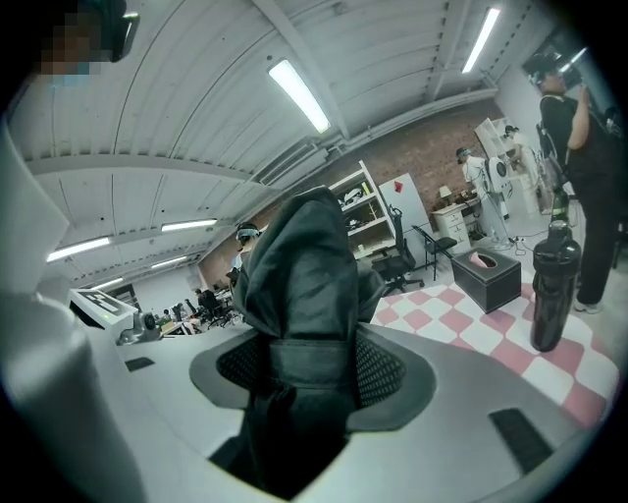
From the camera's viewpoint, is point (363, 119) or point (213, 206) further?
point (213, 206)

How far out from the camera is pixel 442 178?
2.184 m

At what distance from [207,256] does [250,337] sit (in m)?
6.962

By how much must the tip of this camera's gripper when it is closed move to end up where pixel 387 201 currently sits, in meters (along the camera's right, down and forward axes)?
(1.183, -0.823, 2.090)

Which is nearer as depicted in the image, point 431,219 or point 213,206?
point 431,219

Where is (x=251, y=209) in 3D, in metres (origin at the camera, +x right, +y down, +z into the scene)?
(-1.824, -1.172, 4.103)

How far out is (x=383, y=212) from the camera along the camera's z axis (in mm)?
2722

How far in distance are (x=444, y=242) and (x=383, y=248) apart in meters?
0.876

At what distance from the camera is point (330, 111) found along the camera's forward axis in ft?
5.681

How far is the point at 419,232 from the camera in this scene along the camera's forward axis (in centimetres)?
187.3

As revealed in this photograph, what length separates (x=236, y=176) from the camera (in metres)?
2.312

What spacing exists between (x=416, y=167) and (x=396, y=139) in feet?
2.316

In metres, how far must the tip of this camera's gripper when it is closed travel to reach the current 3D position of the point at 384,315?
0.475

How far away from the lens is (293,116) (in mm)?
1718

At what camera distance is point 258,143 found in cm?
199.5

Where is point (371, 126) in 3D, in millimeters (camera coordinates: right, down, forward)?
(1195, -2569, 2461)

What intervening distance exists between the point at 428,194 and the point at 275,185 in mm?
3163

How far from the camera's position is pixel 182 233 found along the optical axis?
3.357 m

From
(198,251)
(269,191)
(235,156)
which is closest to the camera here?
(235,156)

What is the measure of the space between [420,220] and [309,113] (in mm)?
2170

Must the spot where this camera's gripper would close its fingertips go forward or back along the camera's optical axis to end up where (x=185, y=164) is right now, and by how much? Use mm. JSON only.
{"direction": "forward", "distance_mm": 1374}

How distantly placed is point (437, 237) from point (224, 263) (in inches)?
258.57

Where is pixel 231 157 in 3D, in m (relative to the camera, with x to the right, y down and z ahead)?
(-1.329, -1.477, 1.988)

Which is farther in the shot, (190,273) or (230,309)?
(190,273)

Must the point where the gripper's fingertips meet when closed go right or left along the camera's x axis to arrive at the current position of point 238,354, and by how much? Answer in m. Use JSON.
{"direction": "left", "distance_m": 0.028}

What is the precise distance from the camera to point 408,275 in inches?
85.88

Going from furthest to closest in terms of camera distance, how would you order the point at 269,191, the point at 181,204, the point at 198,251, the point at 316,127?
the point at 198,251, the point at 269,191, the point at 181,204, the point at 316,127
